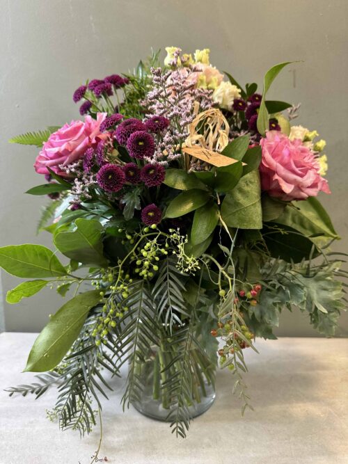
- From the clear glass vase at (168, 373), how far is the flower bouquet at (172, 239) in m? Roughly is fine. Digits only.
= 0.22
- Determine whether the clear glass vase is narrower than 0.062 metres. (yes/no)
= no
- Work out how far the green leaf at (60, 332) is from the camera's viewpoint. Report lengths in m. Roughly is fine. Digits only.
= 0.69
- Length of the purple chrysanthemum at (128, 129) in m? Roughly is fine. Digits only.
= 0.04
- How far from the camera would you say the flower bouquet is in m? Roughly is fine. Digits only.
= 0.70
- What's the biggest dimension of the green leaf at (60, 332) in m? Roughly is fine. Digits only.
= 0.13
